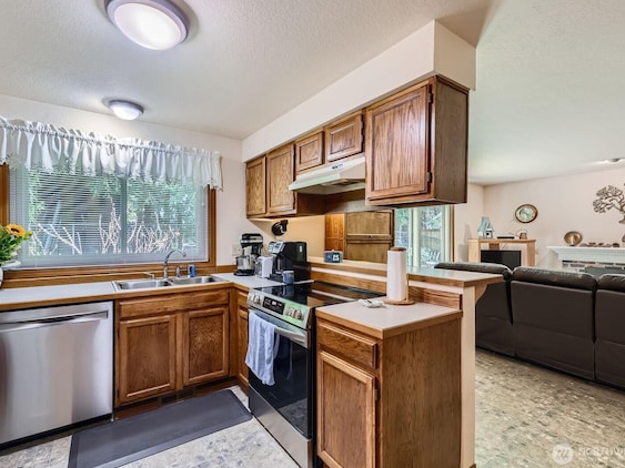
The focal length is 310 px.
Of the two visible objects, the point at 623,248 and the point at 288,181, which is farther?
the point at 623,248

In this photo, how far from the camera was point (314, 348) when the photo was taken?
1.73 meters

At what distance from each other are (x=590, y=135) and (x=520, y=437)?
3334mm

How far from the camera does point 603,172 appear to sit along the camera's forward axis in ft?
18.3

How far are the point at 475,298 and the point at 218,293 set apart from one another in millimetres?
1943

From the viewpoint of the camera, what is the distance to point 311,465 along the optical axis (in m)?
1.73

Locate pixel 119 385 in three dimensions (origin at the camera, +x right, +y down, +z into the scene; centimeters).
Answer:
(-140, 110, 218)

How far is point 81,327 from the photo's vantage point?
2.05m

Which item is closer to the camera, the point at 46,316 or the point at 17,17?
the point at 17,17

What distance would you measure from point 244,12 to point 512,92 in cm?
212

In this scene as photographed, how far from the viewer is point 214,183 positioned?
3216mm

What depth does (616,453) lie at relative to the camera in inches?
76.3

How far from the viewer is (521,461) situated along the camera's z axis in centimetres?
185

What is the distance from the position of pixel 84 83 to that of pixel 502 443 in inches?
146

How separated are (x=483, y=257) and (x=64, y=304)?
6709 millimetres

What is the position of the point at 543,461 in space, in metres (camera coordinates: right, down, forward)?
(1.33, 1.32, 1.85)

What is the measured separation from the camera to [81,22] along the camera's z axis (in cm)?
152

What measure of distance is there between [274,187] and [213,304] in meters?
1.23

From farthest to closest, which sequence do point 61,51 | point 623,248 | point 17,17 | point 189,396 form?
1. point 623,248
2. point 189,396
3. point 61,51
4. point 17,17

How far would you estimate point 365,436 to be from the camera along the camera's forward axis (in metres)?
1.43

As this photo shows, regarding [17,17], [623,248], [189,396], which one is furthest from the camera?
[623,248]

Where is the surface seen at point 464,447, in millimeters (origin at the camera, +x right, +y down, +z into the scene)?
(824, 1165, 1723)
